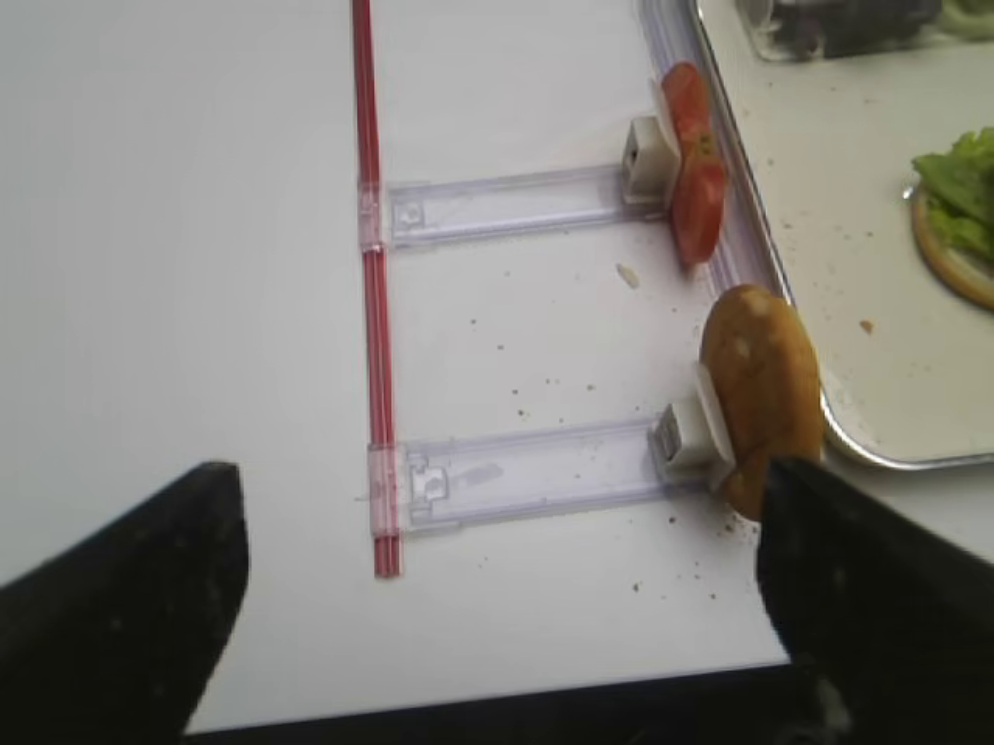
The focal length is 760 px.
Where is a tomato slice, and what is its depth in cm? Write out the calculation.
Location: (695, 213)
Opposite edges: (689, 63), (703, 262)
Size in the image = √((703 − 689)² + (262 − 63)²) = 199 px
Actual size ≈ 9.2 cm
Distance from the camera = focal length × actual size / size in the image = 760 × 9.2 / 199 = 35.1 cm
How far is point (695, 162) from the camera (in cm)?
33.5
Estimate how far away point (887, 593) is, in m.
0.078
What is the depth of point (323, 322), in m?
0.361
